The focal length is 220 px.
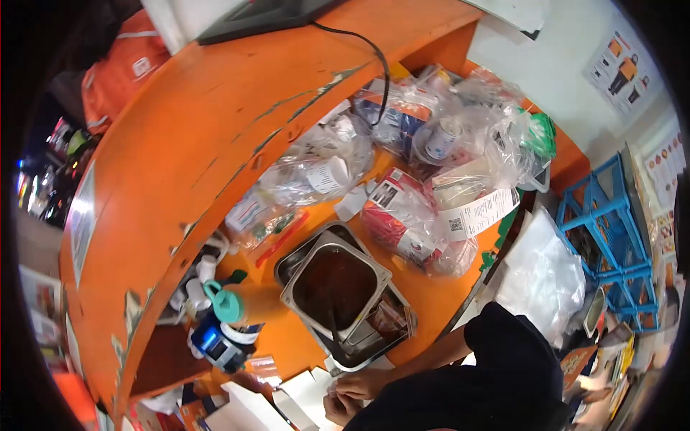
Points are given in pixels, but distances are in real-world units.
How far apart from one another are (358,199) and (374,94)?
0.252 meters

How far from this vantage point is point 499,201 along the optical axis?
0.330m

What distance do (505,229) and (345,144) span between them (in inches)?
19.11

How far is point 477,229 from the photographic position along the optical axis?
32.9 centimetres

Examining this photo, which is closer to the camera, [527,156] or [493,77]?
[527,156]

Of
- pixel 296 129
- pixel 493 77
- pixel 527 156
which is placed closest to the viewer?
pixel 296 129

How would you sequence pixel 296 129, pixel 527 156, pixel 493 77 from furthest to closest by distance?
pixel 493 77 → pixel 527 156 → pixel 296 129

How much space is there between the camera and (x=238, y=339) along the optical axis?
1.354 feet

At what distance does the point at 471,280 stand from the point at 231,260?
2.079 feet

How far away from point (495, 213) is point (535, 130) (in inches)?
16.79

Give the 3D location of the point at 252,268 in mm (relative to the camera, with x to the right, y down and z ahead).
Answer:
(-274, 118, 531)

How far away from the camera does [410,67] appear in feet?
2.230

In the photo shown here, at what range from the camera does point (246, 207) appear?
0.490 m

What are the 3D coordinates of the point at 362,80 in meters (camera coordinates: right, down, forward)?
(0.006, -0.147, 0.193)

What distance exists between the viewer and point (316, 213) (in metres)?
0.547

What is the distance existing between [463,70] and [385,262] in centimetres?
68.6

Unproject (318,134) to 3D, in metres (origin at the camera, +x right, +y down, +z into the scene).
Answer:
(-0.075, -0.180, 0.413)

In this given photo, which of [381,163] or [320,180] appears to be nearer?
[320,180]

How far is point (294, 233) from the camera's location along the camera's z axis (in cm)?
53.8

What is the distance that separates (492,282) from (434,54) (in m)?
0.790

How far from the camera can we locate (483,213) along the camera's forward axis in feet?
1.066

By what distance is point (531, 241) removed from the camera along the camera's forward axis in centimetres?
46.0
